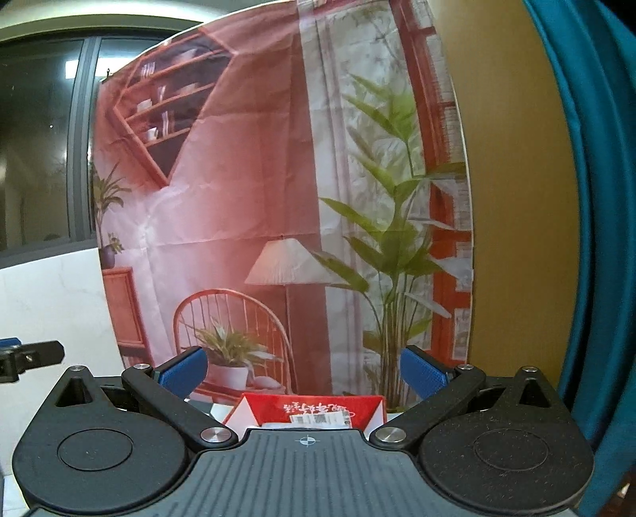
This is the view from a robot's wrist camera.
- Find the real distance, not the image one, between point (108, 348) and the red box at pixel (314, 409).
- 1.093 m
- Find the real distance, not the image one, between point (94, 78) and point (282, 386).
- 1.905 m
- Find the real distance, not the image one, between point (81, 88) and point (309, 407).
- 1.920 m
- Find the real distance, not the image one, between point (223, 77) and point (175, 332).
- 0.855 m
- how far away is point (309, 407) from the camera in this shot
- 0.599 m
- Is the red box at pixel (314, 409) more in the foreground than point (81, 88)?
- yes
